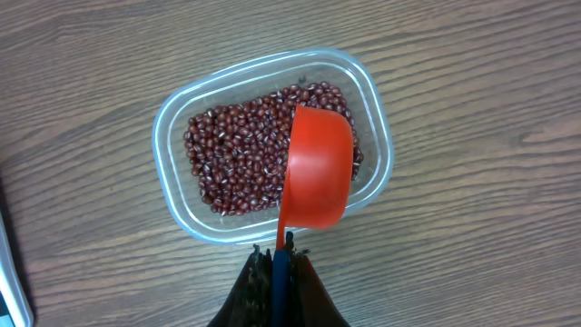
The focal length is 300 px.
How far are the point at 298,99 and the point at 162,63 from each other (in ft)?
0.458

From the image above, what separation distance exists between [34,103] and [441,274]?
1.362 ft

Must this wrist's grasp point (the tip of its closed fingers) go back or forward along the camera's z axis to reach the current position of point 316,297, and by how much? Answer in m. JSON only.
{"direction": "back", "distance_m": 0.030}

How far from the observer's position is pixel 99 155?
0.276 m

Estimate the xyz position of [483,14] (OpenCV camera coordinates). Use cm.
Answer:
(18.1, -13.7, 27.0)

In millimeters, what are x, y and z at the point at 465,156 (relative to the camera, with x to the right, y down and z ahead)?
(162, -5, 268)

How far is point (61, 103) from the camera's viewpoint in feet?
0.915

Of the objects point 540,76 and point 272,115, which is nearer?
point 272,115

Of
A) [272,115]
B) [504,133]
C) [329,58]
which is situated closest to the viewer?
[329,58]

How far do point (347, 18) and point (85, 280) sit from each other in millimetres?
346

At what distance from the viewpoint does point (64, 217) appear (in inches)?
10.85

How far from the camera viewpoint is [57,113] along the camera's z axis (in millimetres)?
279

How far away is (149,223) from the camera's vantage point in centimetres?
27.4

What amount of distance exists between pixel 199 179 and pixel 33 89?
0.200 meters

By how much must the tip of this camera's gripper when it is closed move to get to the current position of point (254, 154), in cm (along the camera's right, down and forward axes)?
(-2.7, -4.1, 14.6)

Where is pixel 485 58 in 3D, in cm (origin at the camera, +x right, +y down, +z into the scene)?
(18.2, -9.6, 26.9)

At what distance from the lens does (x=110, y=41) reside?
279 millimetres

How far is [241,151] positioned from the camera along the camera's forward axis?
0.239m

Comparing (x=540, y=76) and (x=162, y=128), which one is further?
(x=540, y=76)

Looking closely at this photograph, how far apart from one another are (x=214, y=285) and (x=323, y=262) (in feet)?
0.337

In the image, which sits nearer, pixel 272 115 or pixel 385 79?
pixel 272 115

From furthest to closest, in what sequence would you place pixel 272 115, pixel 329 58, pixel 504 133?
1. pixel 504 133
2. pixel 272 115
3. pixel 329 58

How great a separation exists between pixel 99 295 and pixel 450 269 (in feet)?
1.069

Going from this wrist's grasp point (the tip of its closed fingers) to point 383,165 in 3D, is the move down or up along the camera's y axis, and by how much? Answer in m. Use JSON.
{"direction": "up", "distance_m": 0.032}

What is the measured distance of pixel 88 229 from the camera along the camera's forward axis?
275mm

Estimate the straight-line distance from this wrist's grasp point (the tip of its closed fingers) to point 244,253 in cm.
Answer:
18.7

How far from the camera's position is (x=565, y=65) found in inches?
10.53
